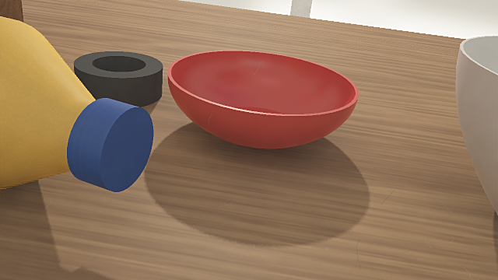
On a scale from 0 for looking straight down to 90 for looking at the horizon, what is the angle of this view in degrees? 64 deg
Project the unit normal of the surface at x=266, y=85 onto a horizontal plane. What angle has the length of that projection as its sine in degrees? 44 deg
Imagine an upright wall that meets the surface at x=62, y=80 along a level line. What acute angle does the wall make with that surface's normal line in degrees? 30 deg
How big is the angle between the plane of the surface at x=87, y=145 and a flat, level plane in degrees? 67 deg
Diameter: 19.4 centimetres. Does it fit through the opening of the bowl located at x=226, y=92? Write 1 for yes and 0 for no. 0
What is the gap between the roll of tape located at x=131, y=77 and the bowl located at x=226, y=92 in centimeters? 1.9 centimetres
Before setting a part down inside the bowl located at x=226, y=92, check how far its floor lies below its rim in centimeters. 2.9 centimetres
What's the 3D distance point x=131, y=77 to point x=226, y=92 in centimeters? 5.8 centimetres
